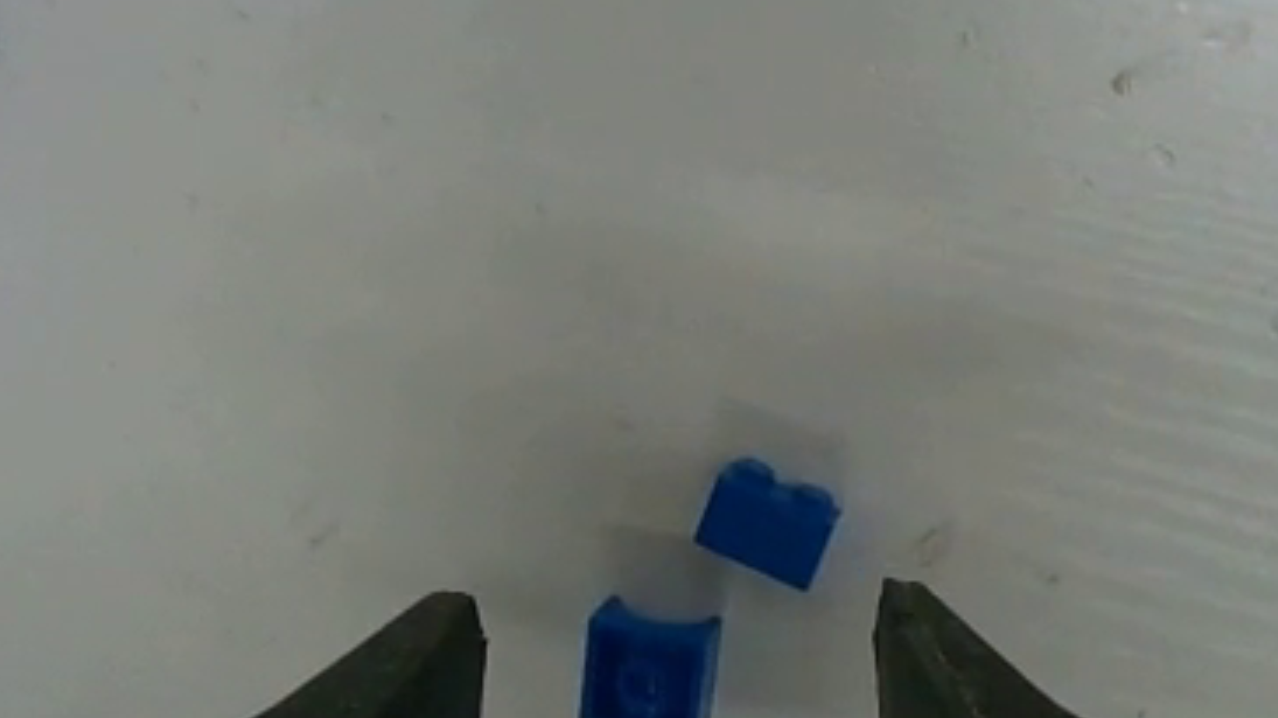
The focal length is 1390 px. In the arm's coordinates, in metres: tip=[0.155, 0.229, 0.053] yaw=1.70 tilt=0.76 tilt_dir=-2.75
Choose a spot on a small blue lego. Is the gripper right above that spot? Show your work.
Small blue lego: pixel (653, 670)
Spot straight below the gripper: (735, 558)
Gap right in the image ≈ -0.011 m
Gap up in the image ≈ -0.015 m
Image right, in the arm's axes = (cos(yaw), sin(yaw)) = (cos(1.70), sin(1.70)) = (-0.129, 0.992)
Image up, in the arm's axes = (-sin(yaw), cos(yaw)) = (-0.992, -0.129)
Move = gap right · image right + gap up · image up = -0.011 · (-0.129, 0.992) + (-0.015) · (-0.992, -0.129) = (0.016, -0.009) m
New position = tip + move = (0.155, 0.229) + (0.016, -0.009) = (0.171, 0.220) m
Distance to move = √(0.016² + (-0.009)²) = 0.018 m
Lined up (within 0.02 m)? 0.018 < 0.02, so yes
